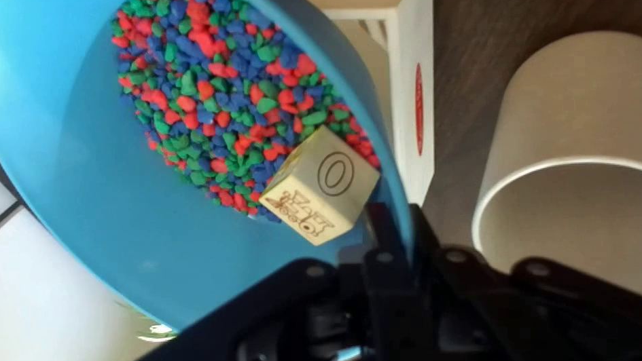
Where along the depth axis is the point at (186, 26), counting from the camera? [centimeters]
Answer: 19.7 cm
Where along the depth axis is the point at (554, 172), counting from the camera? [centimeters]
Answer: 26.4 cm
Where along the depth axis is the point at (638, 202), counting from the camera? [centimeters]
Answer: 22.5 cm
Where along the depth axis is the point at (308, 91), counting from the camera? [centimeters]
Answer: 20.0 cm
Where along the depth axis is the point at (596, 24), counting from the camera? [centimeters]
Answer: 22.8 cm
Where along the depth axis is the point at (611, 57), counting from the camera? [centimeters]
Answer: 20.4 cm
